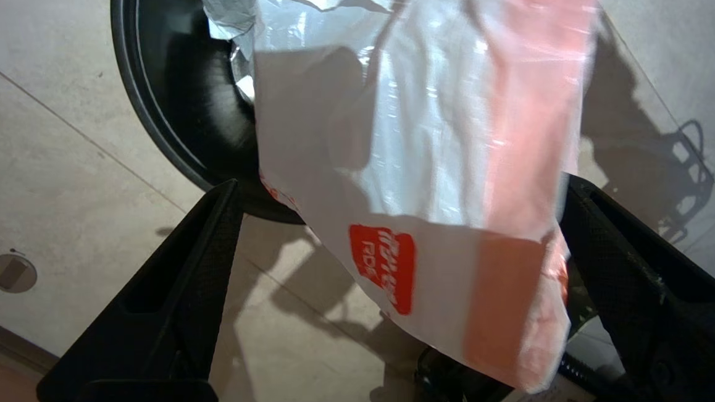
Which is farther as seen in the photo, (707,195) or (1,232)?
(707,195)

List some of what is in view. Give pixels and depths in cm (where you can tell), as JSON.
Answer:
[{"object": "round floor cap", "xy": [11, 273], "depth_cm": 55.3}, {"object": "bin", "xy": [170, 103]}, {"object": "hanging bag", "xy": [423, 140]}]

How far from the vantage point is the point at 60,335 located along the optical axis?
587mm

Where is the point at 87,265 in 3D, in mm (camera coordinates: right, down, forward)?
(-380, 91, 565)

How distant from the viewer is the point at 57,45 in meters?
0.485

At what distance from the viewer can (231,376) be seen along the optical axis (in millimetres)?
647

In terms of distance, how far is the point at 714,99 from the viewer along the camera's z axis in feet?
1.992

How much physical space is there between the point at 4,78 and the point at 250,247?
36.0 cm

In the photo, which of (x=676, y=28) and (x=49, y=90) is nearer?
(x=49, y=90)

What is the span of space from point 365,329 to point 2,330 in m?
0.526

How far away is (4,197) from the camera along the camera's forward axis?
524 mm

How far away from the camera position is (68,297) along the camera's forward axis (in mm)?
573

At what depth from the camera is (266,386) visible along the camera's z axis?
661 millimetres

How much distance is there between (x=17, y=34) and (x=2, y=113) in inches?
3.88

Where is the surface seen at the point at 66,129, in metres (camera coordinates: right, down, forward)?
(-0.370, -0.091, 0.512)

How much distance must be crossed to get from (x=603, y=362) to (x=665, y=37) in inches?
19.13

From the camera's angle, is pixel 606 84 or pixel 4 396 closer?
pixel 4 396

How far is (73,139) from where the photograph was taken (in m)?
0.517
